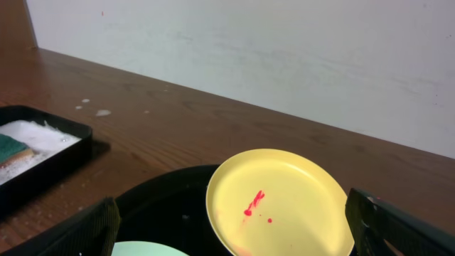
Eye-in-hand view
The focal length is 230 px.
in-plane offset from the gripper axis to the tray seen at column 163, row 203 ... left 8.2 centimeters, down 14.6 centimeters
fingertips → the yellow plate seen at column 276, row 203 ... 23.6 centimeters
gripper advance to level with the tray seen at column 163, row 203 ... 16.2 centimeters
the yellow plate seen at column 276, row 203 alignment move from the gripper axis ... right 6.8 centimeters, down 15.1 centimeters
